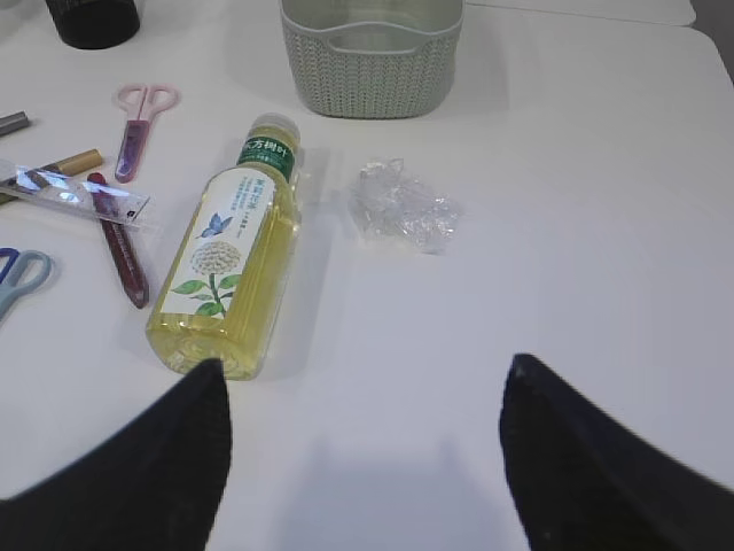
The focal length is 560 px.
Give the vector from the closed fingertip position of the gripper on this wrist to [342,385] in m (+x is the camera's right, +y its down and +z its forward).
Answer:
(-0.016, 0.058, 0.235)

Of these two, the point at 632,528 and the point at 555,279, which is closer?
the point at 632,528

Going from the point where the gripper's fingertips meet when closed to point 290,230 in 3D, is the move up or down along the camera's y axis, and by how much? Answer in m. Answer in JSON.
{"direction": "up", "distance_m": 0.042}

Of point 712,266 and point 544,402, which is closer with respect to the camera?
point 544,402

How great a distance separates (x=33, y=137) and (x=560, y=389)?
0.513 metres

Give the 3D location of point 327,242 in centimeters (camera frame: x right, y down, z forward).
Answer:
(-3.2, -0.8, 42.5)

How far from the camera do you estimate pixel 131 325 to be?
0.377 metres

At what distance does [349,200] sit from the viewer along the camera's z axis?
1.487ft

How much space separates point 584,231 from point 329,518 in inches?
11.06

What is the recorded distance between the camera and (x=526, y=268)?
417 mm

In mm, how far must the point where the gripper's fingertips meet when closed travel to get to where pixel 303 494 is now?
227

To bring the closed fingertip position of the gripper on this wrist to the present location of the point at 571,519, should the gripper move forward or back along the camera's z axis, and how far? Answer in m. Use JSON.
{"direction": "back", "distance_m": 0.034}

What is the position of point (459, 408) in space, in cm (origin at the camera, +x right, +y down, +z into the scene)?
(5.6, 9.6, 35.0)

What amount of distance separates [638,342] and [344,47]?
0.308 m

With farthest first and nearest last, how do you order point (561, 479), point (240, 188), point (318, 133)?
point (318, 133), point (240, 188), point (561, 479)

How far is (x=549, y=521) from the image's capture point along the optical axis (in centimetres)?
9.6

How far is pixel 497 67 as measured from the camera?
56.9cm

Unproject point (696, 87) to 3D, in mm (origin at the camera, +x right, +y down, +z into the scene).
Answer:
(320, -162, 555)

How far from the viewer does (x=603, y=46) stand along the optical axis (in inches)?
23.44

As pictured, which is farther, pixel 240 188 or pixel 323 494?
pixel 240 188

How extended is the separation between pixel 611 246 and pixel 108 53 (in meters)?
0.498

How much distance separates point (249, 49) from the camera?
1.873ft

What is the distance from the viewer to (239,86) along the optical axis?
0.536 meters

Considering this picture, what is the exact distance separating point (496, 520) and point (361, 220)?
0.224 metres

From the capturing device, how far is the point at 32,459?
323 mm

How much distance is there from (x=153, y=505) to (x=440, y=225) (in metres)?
0.372

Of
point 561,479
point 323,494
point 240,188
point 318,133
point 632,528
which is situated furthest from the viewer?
point 318,133
